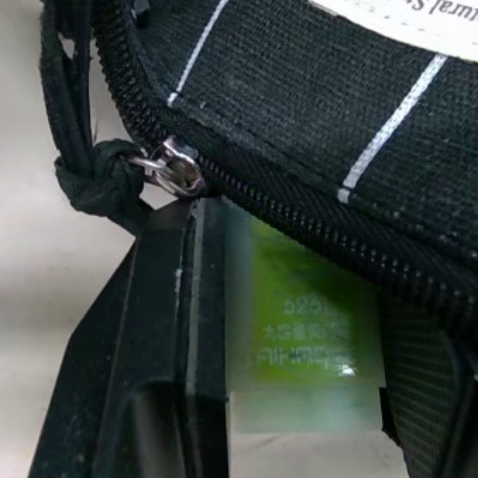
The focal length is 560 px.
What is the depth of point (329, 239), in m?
0.07
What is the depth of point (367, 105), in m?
0.08
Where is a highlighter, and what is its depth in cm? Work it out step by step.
Position in the image: (302, 347)
Edge pixels: (305, 248), (305, 430)
Span in pixels = 430 - 248 = 182 px
True span ≈ 2.5 cm
Depth = focal length * true span / span in pixels = 560 * 2.5 / 182 = 7.7 cm
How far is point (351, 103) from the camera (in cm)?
7.9
